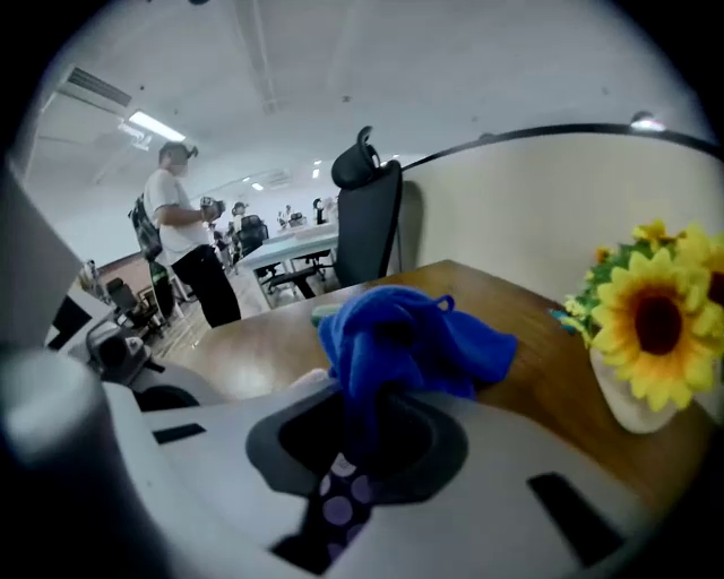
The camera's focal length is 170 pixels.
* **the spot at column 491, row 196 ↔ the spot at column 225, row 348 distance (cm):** 55.7
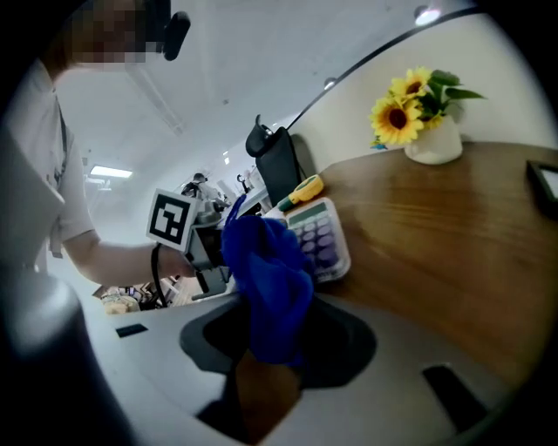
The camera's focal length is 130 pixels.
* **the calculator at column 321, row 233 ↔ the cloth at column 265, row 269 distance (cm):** 9.1
